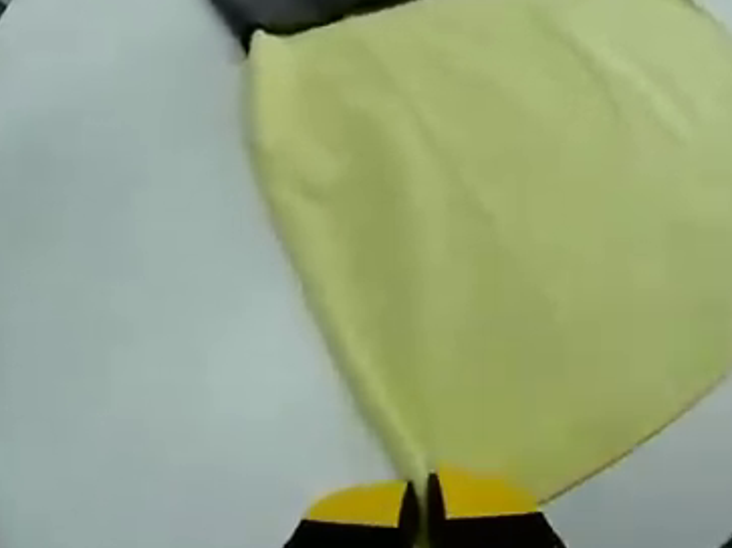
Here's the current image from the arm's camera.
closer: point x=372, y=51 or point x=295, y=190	Point x=295, y=190
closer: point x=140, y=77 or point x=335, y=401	Point x=335, y=401
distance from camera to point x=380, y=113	17.5 cm
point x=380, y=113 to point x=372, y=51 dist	4.7 cm
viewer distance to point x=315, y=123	17.7 cm
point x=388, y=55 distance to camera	19.1 cm
